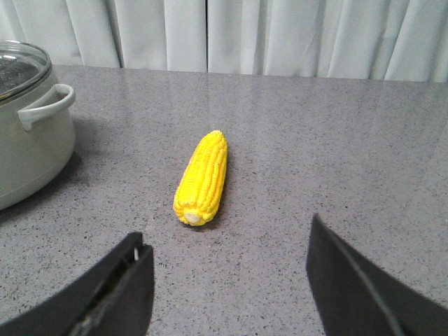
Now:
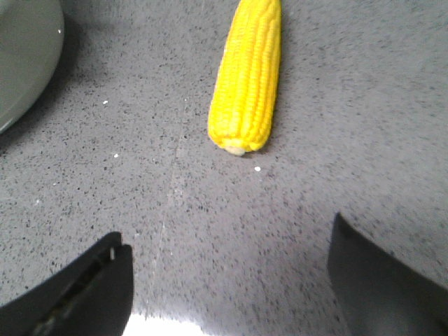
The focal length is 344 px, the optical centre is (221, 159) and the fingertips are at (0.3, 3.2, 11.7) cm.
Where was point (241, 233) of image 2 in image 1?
[192, 281]
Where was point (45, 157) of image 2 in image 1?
[35, 229]
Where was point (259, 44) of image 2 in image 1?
[212, 157]
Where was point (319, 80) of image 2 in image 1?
[253, 189]
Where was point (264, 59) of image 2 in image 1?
[216, 166]
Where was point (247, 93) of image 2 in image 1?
[203, 180]
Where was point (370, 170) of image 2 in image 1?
[288, 240]
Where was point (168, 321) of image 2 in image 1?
out of view
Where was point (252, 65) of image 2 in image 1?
[207, 167]
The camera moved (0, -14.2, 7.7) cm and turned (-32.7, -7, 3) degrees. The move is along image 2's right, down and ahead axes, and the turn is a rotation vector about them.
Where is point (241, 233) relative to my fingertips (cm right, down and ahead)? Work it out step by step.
Same point in image 1: (192, 281)
Lens distortion: small
Without the rotation = (192, 281) rotated by (32.7, 7, -3) degrees = (237, 78)
Parallax in y = 78 - 233 = -155 px
Pixels from centre = 78 - 159 = -81 px
Depth = (focal length * move down - pixels from centre * move ahead) / parallax = (344 * (-14.2) - (-81) * 7.7) / (-155) = (-4884.8 - (-623.7)) / (-155) = -4261.1 / (-155) = 27.5 cm
Right of the camera = (x - centre x) * depth / focal length = (241 - 221) * 27.5 / 344 = 1.6 cm
Down from the camera = (y - centre y) * depth / focal length = (233 - 159) * 27.5 / 344 = 5.9 cm
From the fingertips = (right, down, depth) - fingertips = (1.6, 5.9, 27.5) - (0.3, 3.2, 11.7) = (1.3, 2.7, 15.8) cm
Between the fingers? no
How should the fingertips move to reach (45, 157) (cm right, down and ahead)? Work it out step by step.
Same point in image 1: (35, 229)
Lens distortion: small
Without the rotation = (35, 229) rotated by (32.7, 7, -3) degrees = (79, 36)
Parallax in y = 36 - 157 = -121 px
Pixels from centre = 36 - 159 = -123 px
Depth = (focal length * move down - pixels from centre * move ahead) / parallax = (344 * (-14.2) - (-123) * 7.7) / (-121) = (-4884.8 - (-947.1)) / (-121) = -3937.7 / (-121) = 32.5 cm
Right of the camera: about -16.5 cm
Down from the camera: about -0.3 cm
From the fingertips = (right, down, depth) - fingertips = (-16.5, -0.3, 32.5) - (0.3, 3.2, 11.7) = (-16.8, -3.5, 20.8) cm
Between the fingers? no
